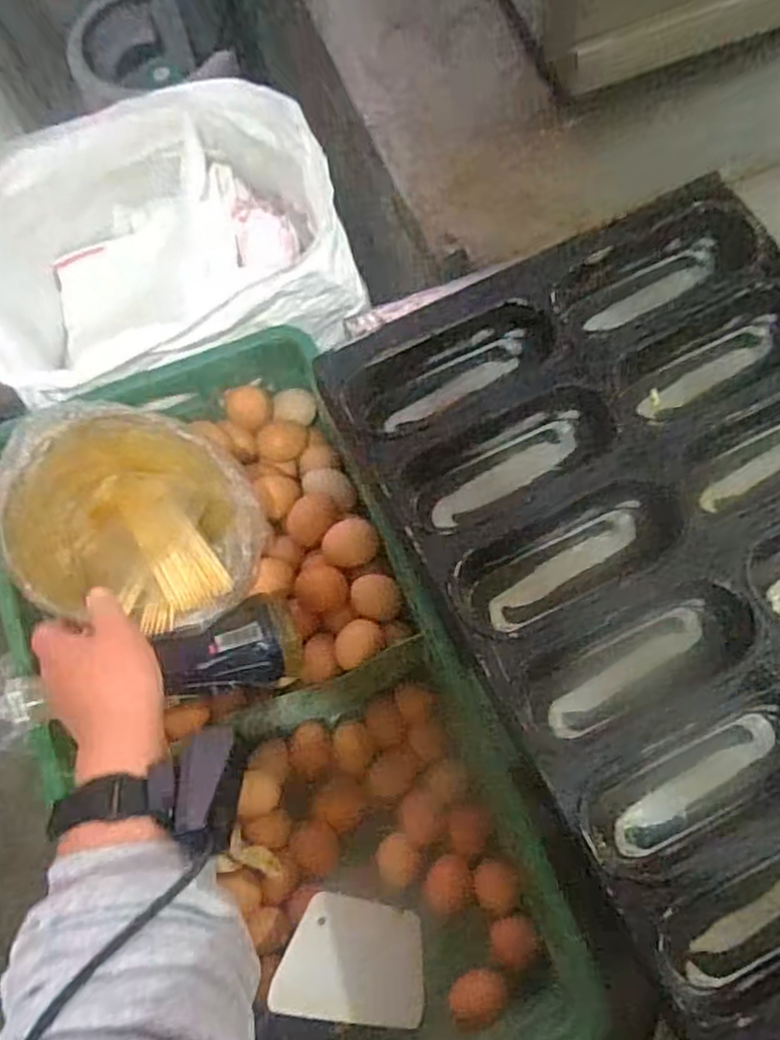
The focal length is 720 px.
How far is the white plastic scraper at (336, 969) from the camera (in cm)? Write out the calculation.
Opposite edges: (268, 989), (425, 990)
Real size ≈ 13.7 cm
Size in the image = √((425 - 268)² + (990 - 989)²) = 157 px
Depth = focal length × real size / size in the image = 720 × 13.7 / 157 = 62.8 cm
